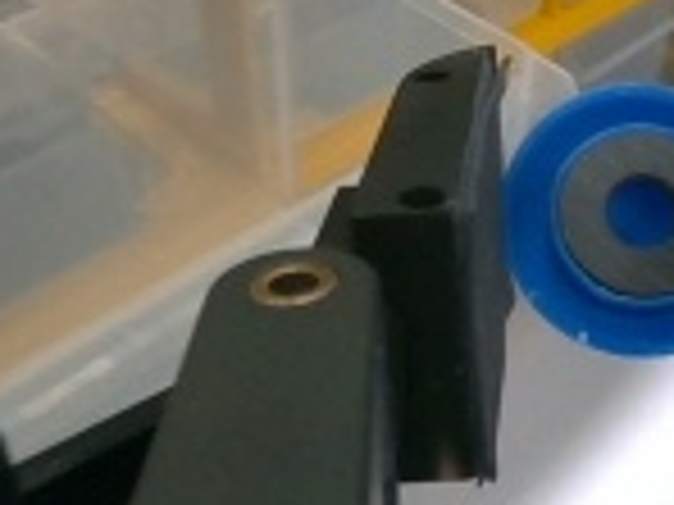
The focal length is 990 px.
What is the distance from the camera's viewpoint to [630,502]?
0.325 metres

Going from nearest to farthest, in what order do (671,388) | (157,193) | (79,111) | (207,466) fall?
(207,466) → (79,111) → (157,193) → (671,388)

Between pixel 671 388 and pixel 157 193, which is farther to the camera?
pixel 671 388

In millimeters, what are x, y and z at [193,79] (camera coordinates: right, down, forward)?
(-31, -40, 238)

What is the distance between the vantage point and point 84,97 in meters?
0.221

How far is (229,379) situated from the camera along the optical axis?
71 millimetres

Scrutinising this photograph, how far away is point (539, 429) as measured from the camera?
348mm

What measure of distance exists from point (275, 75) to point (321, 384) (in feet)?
0.630

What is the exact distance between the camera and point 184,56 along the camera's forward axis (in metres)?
0.233

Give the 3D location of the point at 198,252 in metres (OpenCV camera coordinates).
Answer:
(-0.033, 0.000, 0.263)

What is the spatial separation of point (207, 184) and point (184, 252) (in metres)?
0.018

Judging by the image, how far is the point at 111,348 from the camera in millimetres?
250

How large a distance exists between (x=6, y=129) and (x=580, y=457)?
0.709 ft

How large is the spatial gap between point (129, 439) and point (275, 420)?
0.063 feet

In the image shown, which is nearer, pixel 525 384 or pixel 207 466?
pixel 207 466

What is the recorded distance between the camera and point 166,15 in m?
0.224

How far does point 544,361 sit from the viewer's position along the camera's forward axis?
371 millimetres

